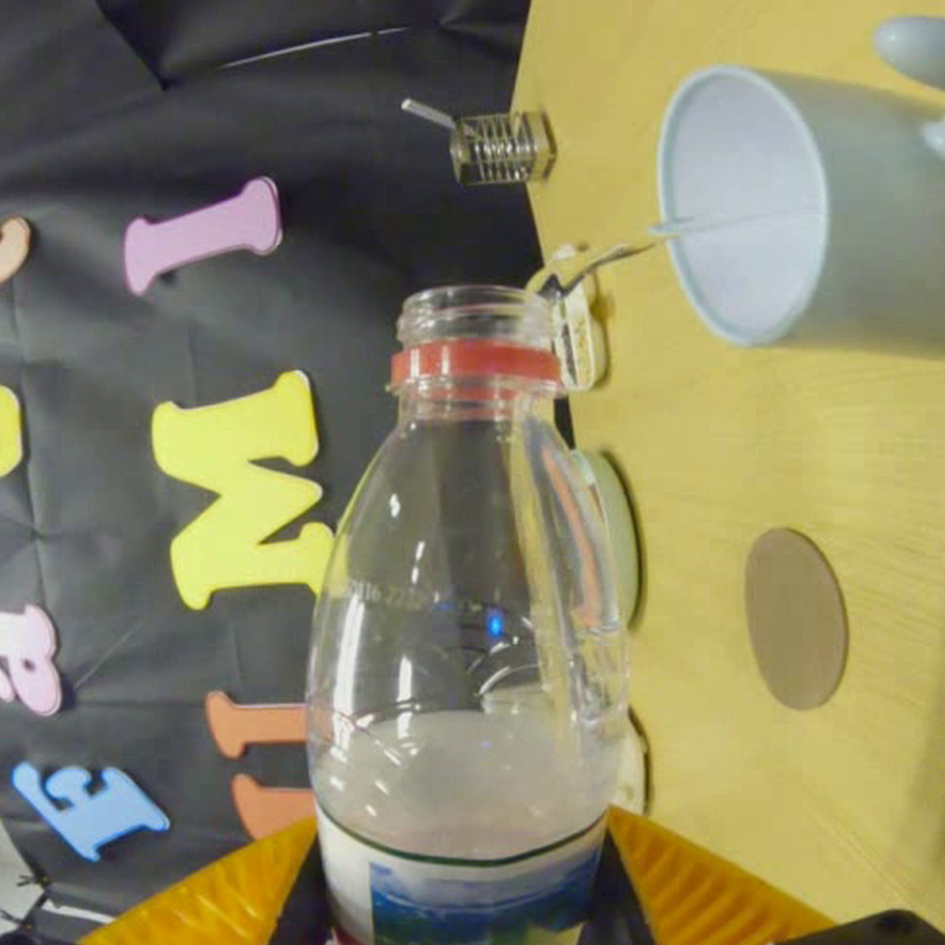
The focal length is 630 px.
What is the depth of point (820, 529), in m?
0.247
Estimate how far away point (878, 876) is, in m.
0.187
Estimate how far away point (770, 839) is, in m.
0.298
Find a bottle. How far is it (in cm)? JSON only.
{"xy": [471, 650], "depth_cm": 9.2}
